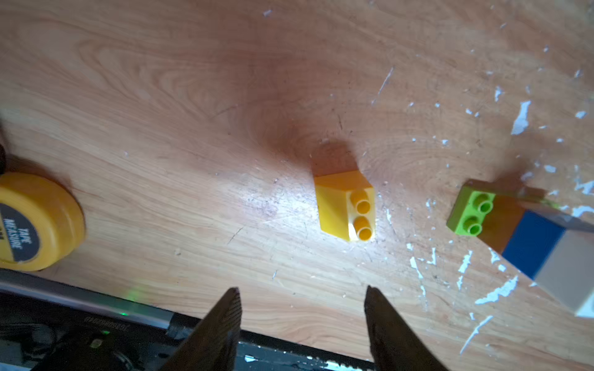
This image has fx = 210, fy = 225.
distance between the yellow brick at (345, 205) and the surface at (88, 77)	6.3 inches
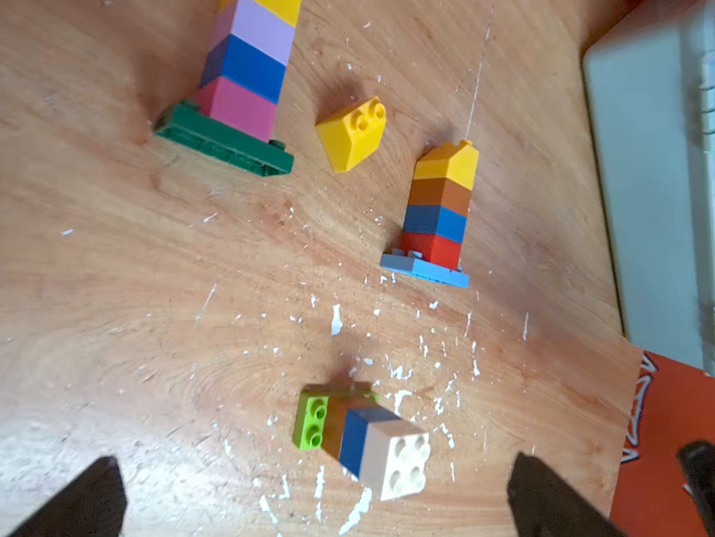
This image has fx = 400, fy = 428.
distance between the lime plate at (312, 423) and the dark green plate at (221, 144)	6.7 inches
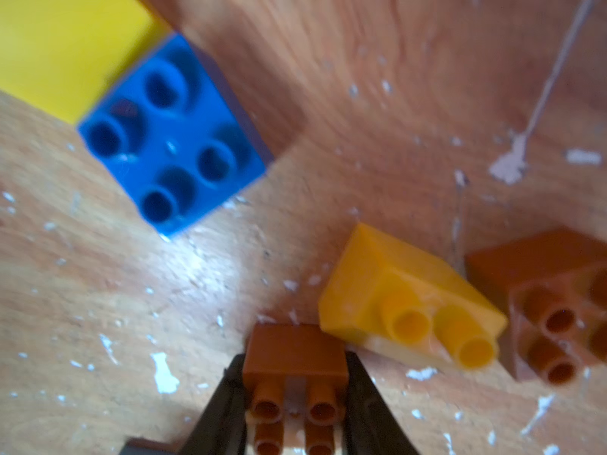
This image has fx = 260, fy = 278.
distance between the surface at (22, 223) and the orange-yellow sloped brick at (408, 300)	4.7 inches
